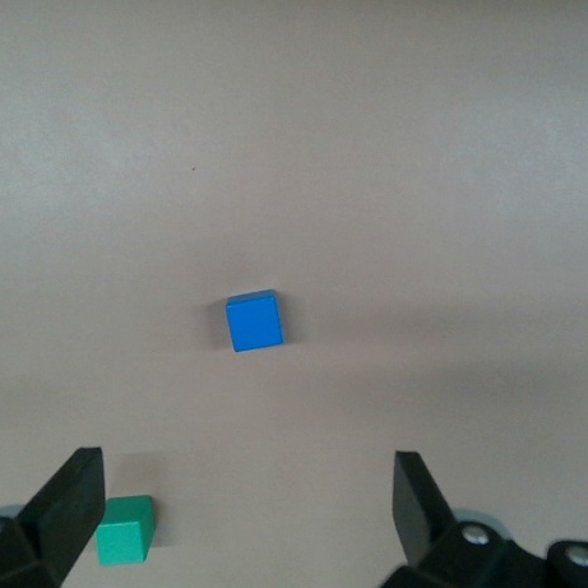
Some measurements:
(1) To stop the cube located at column 125, row 529 from being pushed sideways into the blue block located at column 253, row 316, which side of the cube located at column 125, row 529 should a stopper go on, left or right, as the camera sees it?
Solution: Right.
(2) Right or left: which direction should I push the cube located at column 125, row 529 to close its gap with the photo's centre line?
Solution: Right.
(3) If fog creeps into the image from the bottom edge, which of the cube located at column 125, row 529 or the blue block located at column 253, row 316 is swallowed first?
Solution: The cube.
